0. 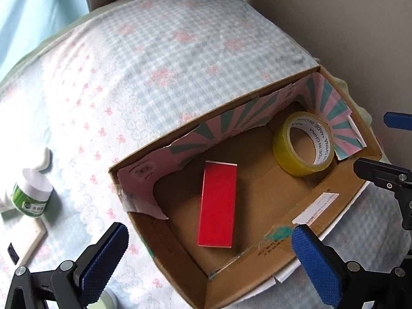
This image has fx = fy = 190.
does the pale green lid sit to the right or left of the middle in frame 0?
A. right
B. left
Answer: B. left
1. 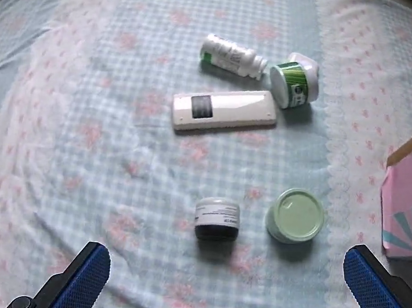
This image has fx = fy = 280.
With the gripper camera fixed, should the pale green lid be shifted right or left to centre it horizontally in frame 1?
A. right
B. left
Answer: B. left
